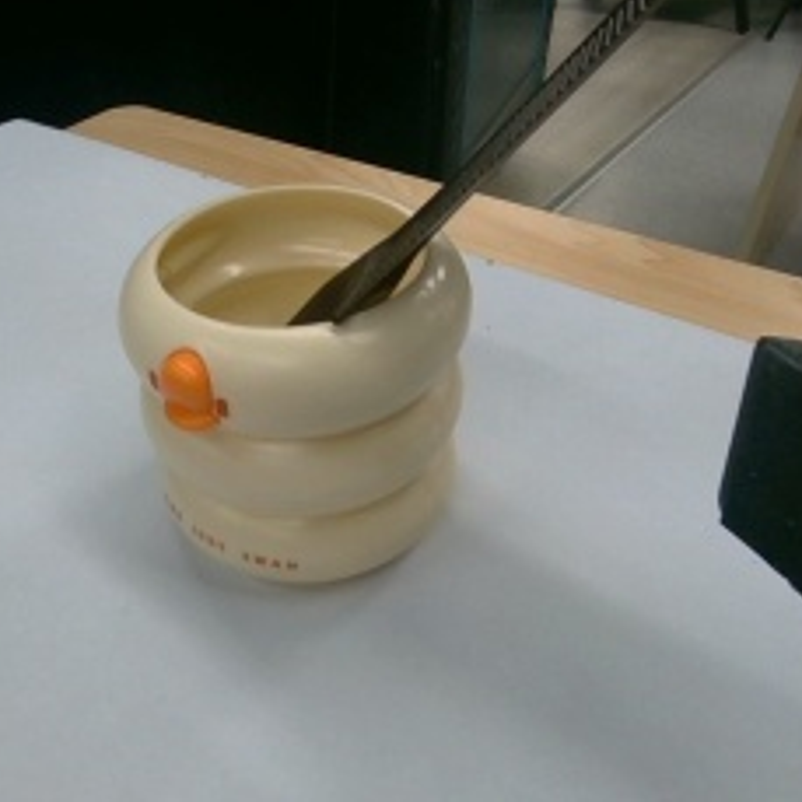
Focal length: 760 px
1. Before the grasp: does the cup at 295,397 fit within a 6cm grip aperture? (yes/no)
no
